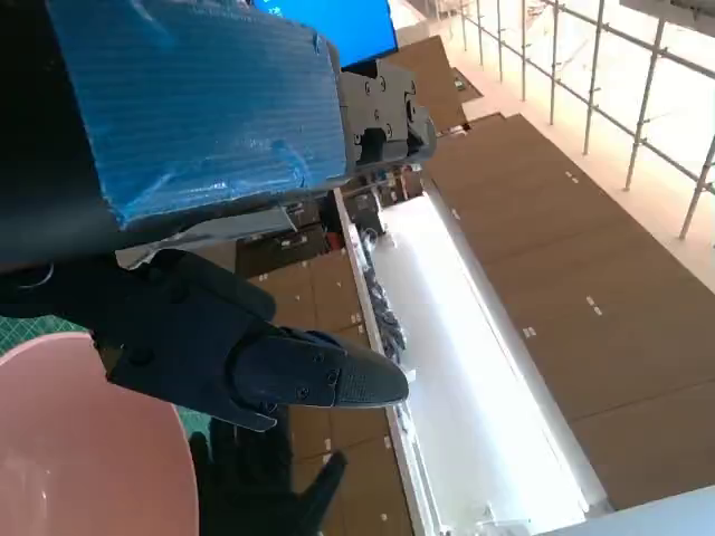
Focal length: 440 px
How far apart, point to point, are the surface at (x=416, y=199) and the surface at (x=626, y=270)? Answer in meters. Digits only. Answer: 1.511
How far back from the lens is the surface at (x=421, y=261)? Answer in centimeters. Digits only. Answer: 287.2
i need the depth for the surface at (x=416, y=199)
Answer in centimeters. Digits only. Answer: 328.2
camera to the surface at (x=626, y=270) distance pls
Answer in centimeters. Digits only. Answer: 221.5
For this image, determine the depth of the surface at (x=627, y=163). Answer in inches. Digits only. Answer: 118.9
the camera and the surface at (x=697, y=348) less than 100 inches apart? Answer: Yep.
